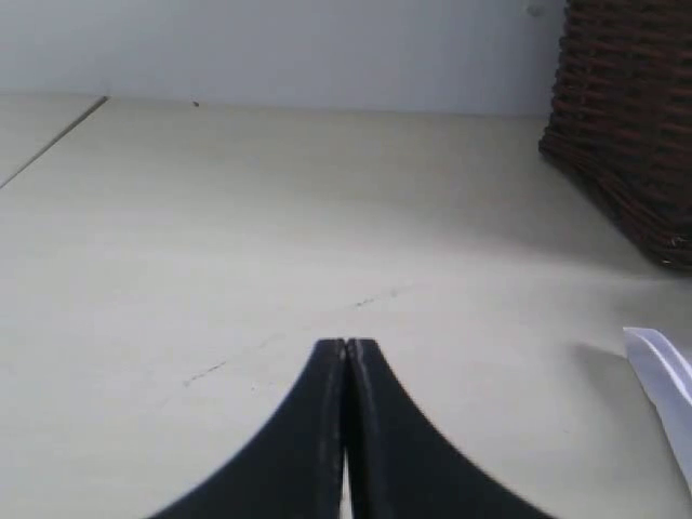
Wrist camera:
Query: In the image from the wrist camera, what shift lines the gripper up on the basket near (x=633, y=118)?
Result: 8.9 inches right, 0.4 inches up
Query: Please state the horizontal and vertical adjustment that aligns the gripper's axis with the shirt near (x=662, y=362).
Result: 7.4 inches right, 4.4 inches down
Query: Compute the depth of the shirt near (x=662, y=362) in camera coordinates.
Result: 12.7 inches
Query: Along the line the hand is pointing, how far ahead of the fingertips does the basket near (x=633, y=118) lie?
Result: 13.0 inches
